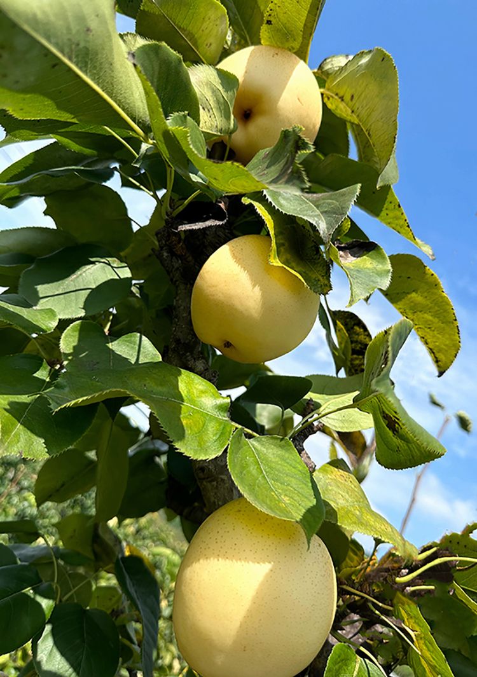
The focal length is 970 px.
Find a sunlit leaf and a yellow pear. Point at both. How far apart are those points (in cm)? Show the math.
Sunlit leaf: pixel (276, 479), depth ≈ 58.1 cm
Yellow pear: pixel (250, 302), depth ≈ 61.6 cm
Gap across the image ≈ 10.8 cm
Depth gap = 61.6 - 58.1 = 3.5 cm
Straight-line distance = √(gap across the image² + depth gap²) = √(10.8² + 3.5²) = 11.4 cm
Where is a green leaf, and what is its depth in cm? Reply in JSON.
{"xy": [144, 384], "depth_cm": 58.6}
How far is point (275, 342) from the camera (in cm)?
63.4
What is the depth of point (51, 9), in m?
0.517
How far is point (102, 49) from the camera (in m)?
0.552
